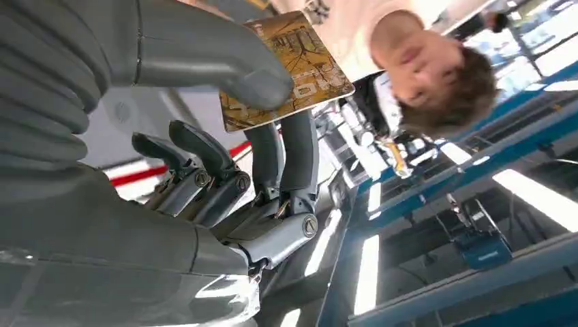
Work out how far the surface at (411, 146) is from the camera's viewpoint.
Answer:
The surface at (411, 146) appears at a camera distance of 1.95 metres.
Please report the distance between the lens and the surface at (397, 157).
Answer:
The camera depth at the surface at (397, 157) is 1.96 metres.
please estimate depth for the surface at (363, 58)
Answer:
The camera depth at the surface at (363, 58) is 0.76 metres.
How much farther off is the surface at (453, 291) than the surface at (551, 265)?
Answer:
The range offset of the surface at (453, 291) beyond the surface at (551, 265) is 0.29 metres.
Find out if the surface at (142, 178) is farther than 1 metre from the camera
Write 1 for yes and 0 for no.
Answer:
1
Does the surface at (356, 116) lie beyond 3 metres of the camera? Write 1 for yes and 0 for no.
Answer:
0
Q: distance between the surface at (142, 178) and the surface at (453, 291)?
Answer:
From the surface at (142, 178) to the surface at (453, 291) it is 2.15 metres.
